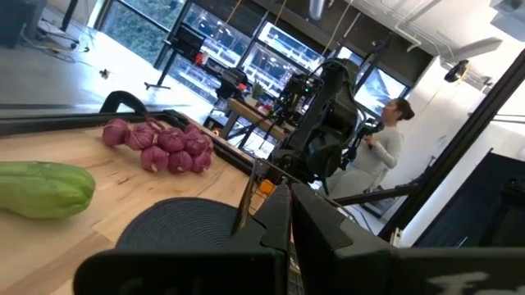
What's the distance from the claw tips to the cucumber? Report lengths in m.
0.28 m.
